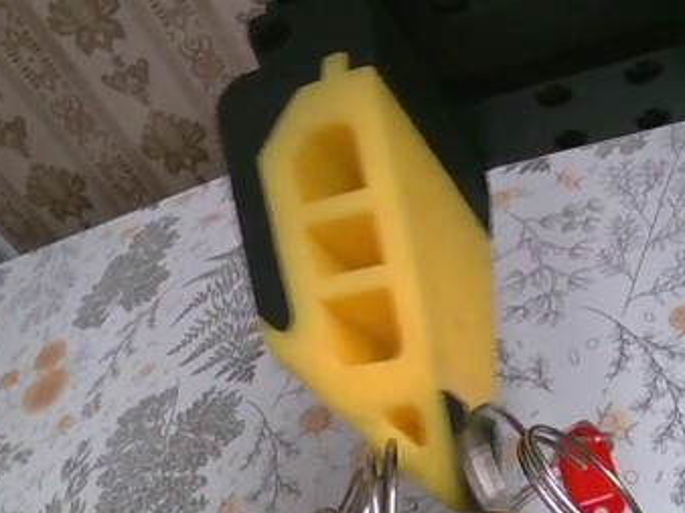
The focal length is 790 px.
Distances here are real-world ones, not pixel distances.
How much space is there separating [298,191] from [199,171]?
68.3 cm

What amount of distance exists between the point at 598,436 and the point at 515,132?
23.1cm

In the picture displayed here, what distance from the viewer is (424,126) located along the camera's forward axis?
0.130 m

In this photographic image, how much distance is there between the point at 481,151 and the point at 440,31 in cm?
3.2

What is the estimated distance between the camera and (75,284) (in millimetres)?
685

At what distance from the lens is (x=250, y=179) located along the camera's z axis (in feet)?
0.390

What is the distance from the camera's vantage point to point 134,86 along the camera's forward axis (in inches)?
28.60

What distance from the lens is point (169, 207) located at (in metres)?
0.711

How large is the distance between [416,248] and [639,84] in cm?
6.2

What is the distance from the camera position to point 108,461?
48.7cm

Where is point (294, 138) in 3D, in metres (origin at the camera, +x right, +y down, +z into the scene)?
(-0.007, -0.017, 0.117)

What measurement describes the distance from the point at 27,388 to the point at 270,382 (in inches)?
9.04

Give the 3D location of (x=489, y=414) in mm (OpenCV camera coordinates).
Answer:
(22, 24, 118)

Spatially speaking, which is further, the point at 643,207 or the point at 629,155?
the point at 629,155

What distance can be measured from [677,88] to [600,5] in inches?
0.98

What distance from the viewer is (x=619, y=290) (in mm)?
404

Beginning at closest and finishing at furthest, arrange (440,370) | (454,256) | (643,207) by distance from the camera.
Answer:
1. (440,370)
2. (454,256)
3. (643,207)

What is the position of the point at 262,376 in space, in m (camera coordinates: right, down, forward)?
(-0.049, 0.073, 0.482)

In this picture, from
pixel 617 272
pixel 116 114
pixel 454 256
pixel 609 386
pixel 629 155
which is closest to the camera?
pixel 454 256

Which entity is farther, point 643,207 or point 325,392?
point 643,207

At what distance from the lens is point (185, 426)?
48.0 cm

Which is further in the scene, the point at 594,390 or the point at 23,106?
the point at 23,106

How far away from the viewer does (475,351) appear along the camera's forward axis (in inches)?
4.87
